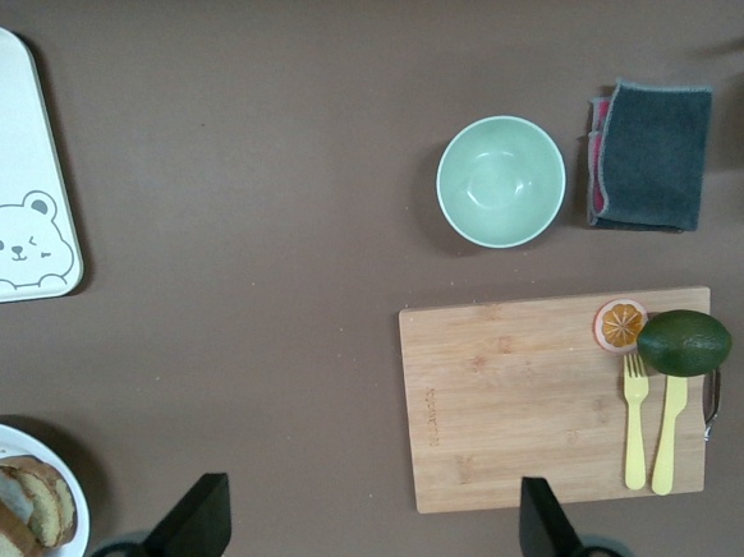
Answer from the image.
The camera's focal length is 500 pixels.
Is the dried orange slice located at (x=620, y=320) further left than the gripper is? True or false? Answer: False.
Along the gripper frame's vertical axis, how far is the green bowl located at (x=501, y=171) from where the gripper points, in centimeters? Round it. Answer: 16 cm up.
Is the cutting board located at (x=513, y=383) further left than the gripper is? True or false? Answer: False.
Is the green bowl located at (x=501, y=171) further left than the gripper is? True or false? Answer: False.
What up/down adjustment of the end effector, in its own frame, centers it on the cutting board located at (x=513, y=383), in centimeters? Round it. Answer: 6 cm down.
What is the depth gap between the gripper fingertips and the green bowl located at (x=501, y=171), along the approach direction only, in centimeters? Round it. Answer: 35 cm.
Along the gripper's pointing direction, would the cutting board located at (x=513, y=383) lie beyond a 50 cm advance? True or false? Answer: False.
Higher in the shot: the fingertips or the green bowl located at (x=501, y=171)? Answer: The green bowl located at (x=501, y=171).
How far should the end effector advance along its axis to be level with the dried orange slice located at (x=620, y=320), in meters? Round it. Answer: 0.35 m.
